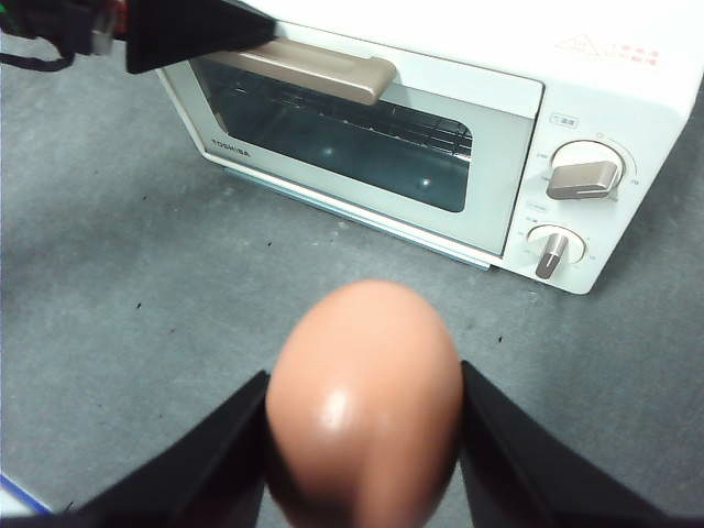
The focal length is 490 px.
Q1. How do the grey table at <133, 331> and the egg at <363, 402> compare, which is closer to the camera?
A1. the egg

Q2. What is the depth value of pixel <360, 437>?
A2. 0.084 meters

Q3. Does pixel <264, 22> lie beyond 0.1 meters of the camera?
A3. yes

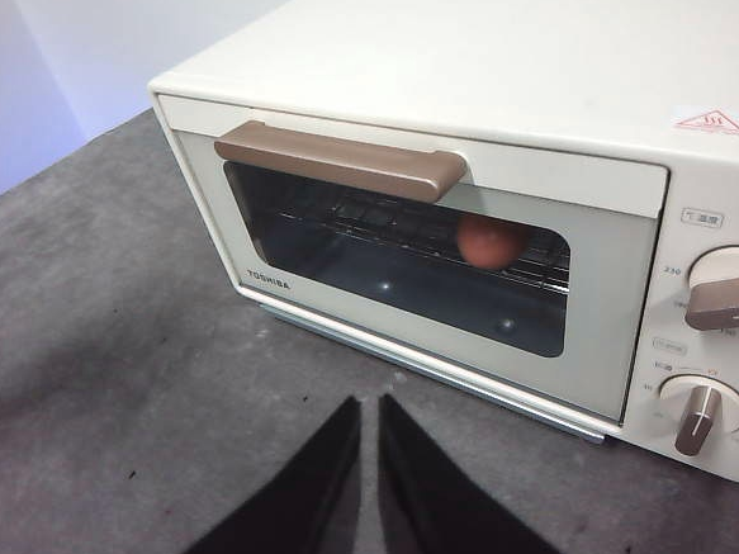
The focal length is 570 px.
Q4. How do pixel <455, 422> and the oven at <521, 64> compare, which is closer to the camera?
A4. the oven at <521, 64>

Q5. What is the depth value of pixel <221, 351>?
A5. 0.451 meters

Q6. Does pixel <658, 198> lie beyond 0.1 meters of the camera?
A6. yes

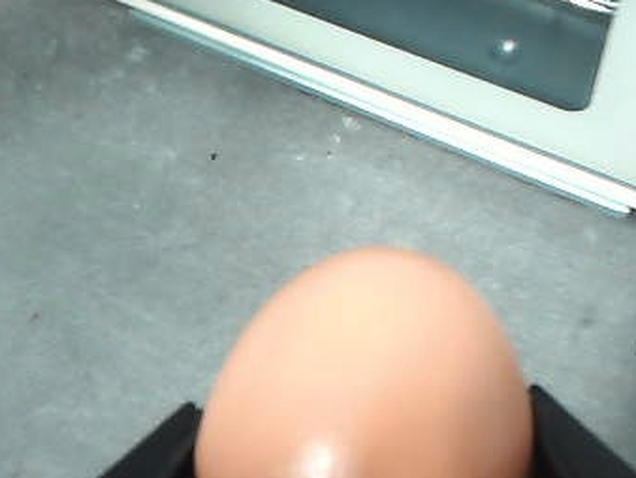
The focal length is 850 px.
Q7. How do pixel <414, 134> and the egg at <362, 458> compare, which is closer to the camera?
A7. the egg at <362, 458>

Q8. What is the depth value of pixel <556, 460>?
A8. 0.097 meters

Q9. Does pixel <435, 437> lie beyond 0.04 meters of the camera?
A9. yes

